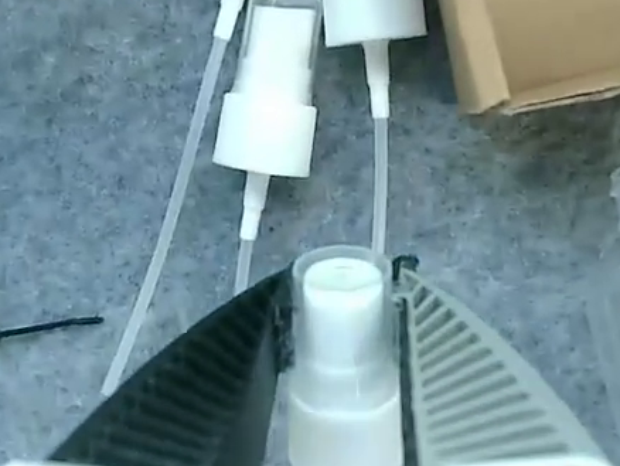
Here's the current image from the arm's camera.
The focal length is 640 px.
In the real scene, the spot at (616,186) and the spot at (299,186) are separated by 7.3 cm, point to point.
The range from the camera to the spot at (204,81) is 16.0 cm.
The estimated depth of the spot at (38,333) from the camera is 18.3 cm.
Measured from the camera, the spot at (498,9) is 14.4 cm away.
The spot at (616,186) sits 13.6 cm from the camera.
